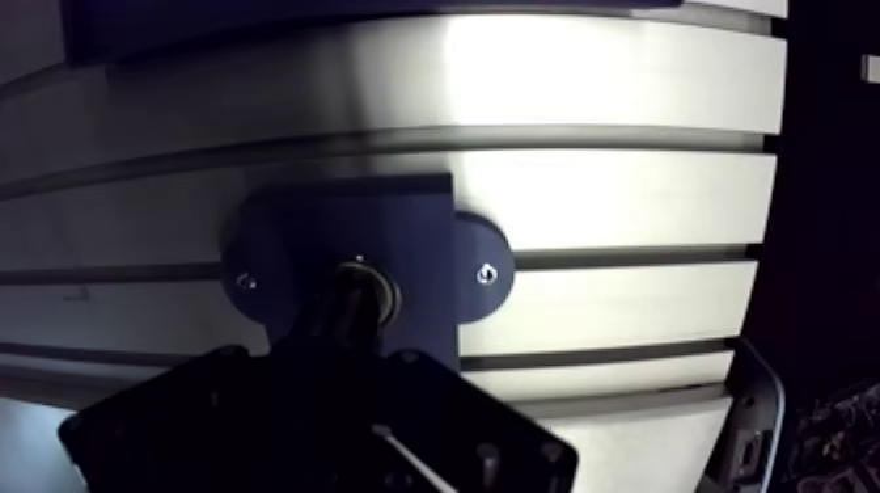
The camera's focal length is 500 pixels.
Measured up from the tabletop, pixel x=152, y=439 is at 106 mm.
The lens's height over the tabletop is 179 mm.
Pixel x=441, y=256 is 25 mm above the tabletop.
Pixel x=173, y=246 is 0 mm above the tabletop.
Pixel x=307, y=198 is 20 mm above the tabletop.
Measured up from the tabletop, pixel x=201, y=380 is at 88 mm.
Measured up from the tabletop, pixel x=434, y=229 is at 24 mm.
